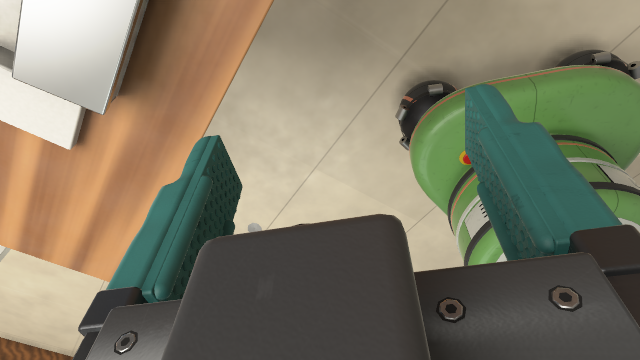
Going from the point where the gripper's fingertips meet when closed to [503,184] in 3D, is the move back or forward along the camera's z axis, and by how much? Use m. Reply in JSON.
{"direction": "back", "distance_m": 0.054}

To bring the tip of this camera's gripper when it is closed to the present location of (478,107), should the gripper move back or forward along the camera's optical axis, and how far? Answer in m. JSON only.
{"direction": "back", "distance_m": 0.028}

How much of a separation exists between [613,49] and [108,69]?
121.9 cm

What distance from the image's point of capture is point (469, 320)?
63 mm

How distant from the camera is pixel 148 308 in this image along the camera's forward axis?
0.265 feet

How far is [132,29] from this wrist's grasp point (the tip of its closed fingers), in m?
0.180

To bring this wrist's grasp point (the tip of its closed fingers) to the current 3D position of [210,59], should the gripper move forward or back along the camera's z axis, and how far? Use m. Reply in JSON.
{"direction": "forward", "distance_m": 0.146}

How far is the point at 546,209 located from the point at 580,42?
117.6 cm

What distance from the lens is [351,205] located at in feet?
4.590

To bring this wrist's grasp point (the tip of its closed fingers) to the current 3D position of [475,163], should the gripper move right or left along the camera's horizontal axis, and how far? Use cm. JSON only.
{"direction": "right", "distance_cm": 4.7}

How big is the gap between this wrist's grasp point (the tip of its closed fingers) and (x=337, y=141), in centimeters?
107.8

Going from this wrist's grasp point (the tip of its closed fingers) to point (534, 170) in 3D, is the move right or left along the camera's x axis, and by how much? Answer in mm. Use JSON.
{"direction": "right", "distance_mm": 46}

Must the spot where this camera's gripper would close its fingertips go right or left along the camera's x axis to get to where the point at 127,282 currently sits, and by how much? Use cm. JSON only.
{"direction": "left", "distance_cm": 5.9}

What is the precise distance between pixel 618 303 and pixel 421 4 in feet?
3.399

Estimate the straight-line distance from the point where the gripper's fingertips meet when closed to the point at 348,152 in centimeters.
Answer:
110.3

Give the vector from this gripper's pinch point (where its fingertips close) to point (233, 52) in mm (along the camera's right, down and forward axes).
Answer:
(-76, -82, 142)

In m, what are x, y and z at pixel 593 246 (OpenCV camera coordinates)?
(0.054, 0.013, 0.078)

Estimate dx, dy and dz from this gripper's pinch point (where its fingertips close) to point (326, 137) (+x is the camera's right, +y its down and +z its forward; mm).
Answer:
(11, -118, 1063)

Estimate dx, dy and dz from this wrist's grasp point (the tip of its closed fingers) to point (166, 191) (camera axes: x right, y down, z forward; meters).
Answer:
(-0.061, 0.019, -0.026)

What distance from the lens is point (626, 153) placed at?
3.016ft
